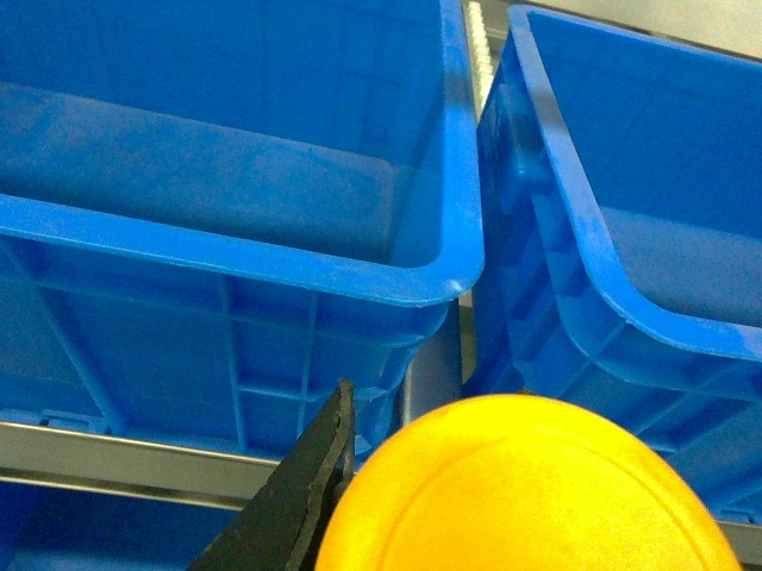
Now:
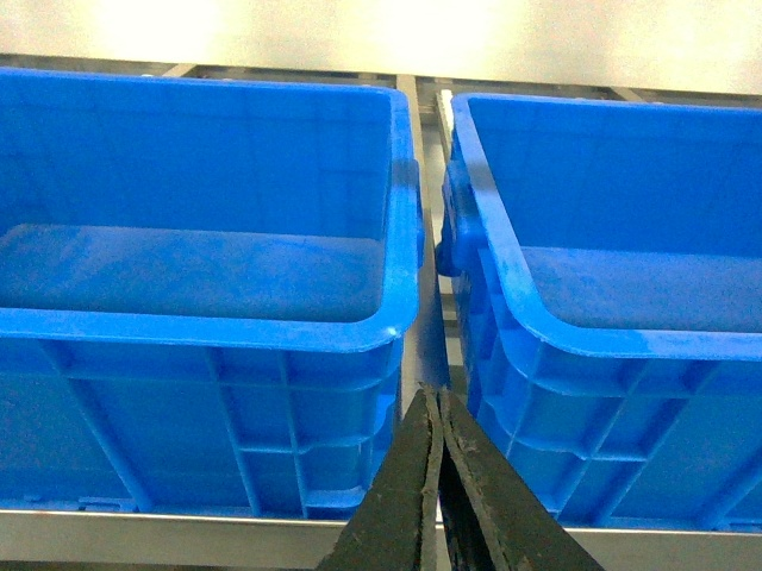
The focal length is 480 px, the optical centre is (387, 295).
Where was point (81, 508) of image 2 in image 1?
[44, 422]
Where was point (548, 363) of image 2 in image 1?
[616, 344]
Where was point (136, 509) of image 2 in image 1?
[108, 430]
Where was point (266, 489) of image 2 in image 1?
[257, 428]
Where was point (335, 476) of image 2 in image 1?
hidden
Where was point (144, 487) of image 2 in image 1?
[118, 407]
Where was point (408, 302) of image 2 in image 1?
[473, 251]
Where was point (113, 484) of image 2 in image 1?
[81, 400]
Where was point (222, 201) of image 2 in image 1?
[221, 89]
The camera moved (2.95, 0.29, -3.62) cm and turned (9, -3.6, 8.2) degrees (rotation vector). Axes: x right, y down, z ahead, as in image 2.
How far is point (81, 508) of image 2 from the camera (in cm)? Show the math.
Same point in image 1: (44, 422)
Lens distortion: small
With the camera's turn undone = (44, 422) rotated by (-9, 3.6, -8.2) degrees = (95, 547)
Parallax in y = 547 − 508 = 39 px
Pixels from centre = 547 − 295 = 252 px
Depth = (focal length × move down − pixels from centre × move ahead) / parallax = (480 × 0.29 − 252 × (-3.62)) / 39 = (139.2 − (-912.24)) / 39 = 1051.44 / 39 = 27.0 cm
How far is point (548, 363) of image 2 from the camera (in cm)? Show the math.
Same point in image 1: (616, 344)
Lens distortion: small
With the camera's turn undone = (616, 344) rotated by (-9, 3.6, -8.2) degrees = (671, 387)
Parallax in x = 671 − 548 = 123 px
Pixels from centre = 671 − 387 = 284 px
Depth = (focal length × move right − pixels from centre × move ahead) / parallax = (480 × 2.95 − 284 × (-3.62)) / 123 = (1416 − (-1028.08)) / 123 = 2444.08 / 123 = 19.9 cm
